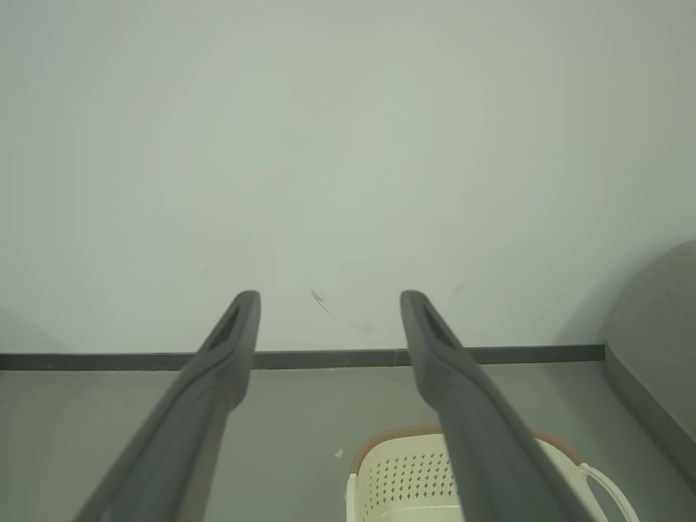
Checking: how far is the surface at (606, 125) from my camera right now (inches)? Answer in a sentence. From the viewpoint of this photo, the surface at (606, 125) is 19.7 inches away.
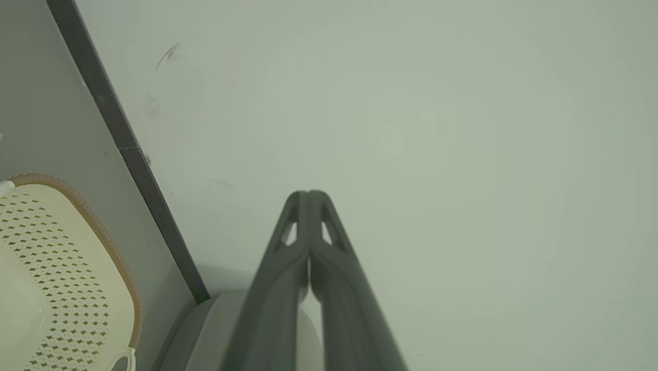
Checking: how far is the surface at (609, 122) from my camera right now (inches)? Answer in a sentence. From the viewpoint of this photo, the surface at (609, 122) is 19.6 inches away.
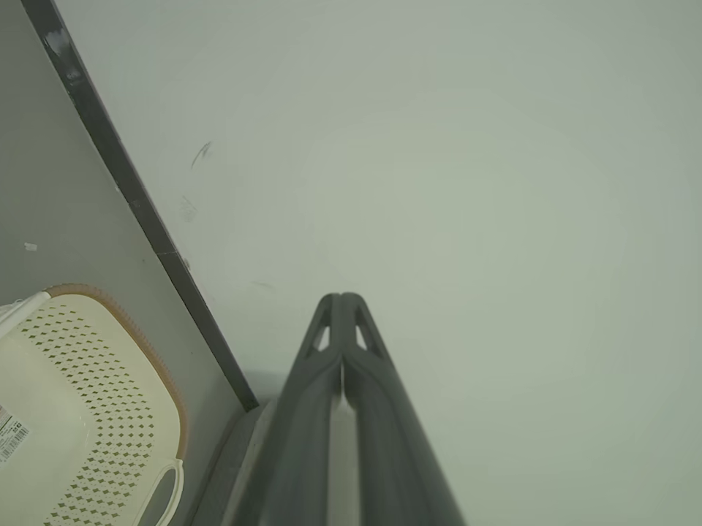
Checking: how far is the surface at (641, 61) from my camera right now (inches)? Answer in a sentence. From the viewpoint of this photo, the surface at (641, 61) is 15.5 inches away.
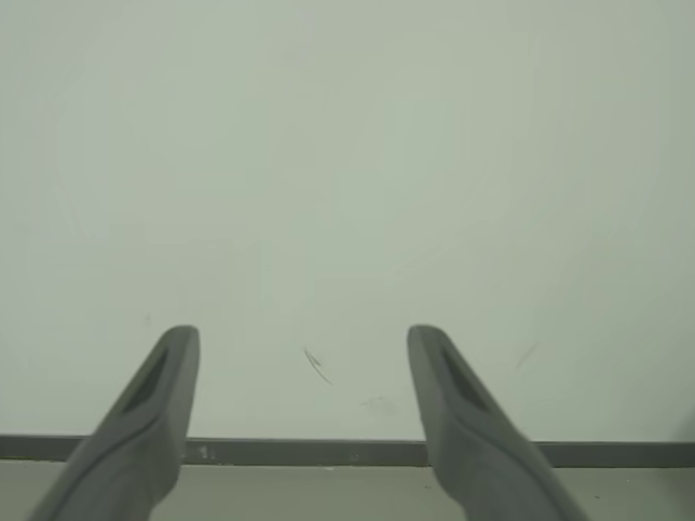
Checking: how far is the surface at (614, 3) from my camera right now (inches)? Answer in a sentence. From the viewpoint of this photo, the surface at (614, 3) is 17.9 inches away.
